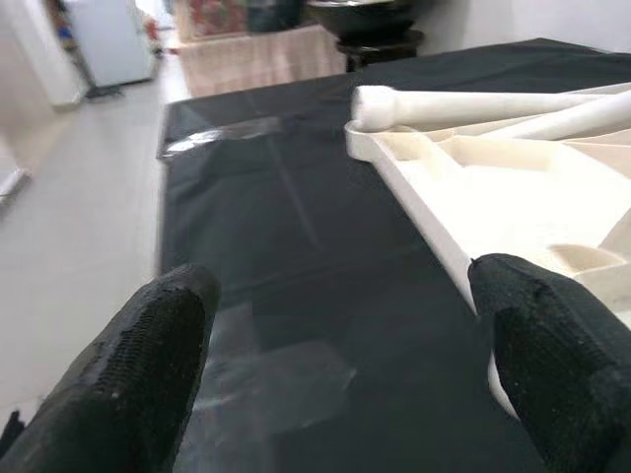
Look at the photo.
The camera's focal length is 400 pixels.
Depth to pixel x=240, y=74, please. Report lengths in centimeters. No need to be exact. Reply in plain English.
130 centimetres or so.
Depth to pixel x=349, y=336, please. Report lengths in centimeters. No need to be exact. Reply in plain English.
27 centimetres or so.
Depth to pixel x=572, y=108, please. Report lengths in centimeters. No need to be exact. Reply in plain English.
44 centimetres or so.
